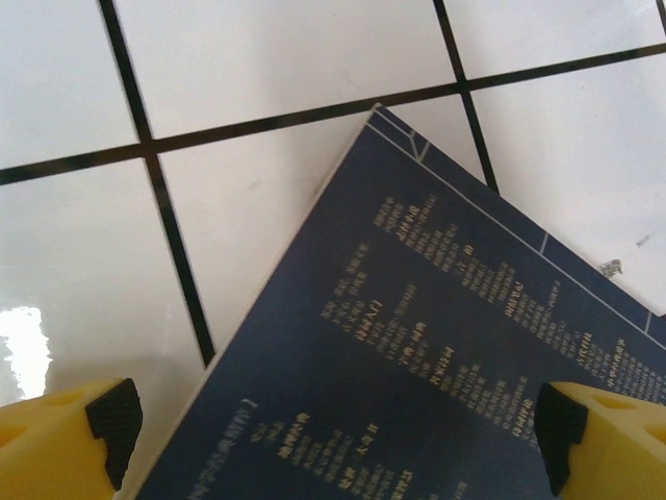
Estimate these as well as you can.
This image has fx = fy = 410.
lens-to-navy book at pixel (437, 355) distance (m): 0.108
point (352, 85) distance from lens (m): 0.124
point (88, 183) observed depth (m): 0.103
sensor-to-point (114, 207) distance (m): 0.104
